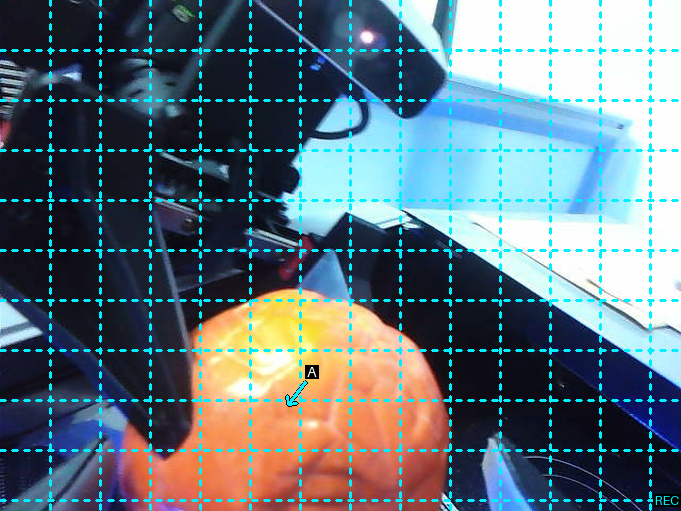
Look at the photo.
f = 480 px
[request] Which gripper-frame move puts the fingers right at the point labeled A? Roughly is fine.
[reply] Left 0 cm / up 1 cm / back 0 cm
